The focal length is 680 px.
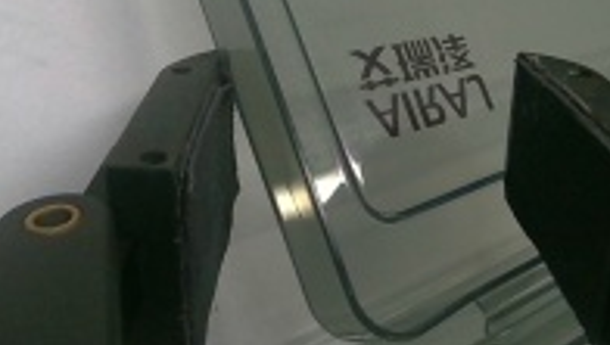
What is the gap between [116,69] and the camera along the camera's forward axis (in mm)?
106

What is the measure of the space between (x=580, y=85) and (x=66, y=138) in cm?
7.2

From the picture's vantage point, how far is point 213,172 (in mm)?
80

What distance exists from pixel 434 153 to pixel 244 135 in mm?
37

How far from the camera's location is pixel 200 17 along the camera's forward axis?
0.110 m

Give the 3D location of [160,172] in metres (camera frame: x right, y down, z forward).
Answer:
(-0.014, 0.000, 0.064)

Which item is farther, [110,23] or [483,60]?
[483,60]

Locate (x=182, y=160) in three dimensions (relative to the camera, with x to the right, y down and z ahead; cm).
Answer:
(-1.2, -0.1, 6.7)

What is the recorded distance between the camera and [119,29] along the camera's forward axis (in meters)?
0.107

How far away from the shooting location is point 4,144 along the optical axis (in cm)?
9.6

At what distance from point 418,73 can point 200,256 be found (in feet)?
0.220

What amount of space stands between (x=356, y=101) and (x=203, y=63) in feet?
0.108

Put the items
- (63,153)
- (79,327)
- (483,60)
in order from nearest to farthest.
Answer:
(79,327) < (63,153) < (483,60)

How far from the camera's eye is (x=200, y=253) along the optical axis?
0.243 ft

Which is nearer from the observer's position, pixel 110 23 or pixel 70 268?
pixel 70 268

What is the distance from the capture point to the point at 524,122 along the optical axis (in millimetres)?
90

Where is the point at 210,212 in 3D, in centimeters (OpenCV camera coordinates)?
(-1.1, 0.4, 7.8)

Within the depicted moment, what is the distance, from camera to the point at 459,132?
0.420ft

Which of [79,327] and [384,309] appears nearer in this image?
[79,327]

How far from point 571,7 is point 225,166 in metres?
0.112

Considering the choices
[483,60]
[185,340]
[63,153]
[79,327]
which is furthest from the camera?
[483,60]

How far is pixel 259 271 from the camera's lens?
11.3 cm

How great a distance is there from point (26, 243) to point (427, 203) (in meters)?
0.074
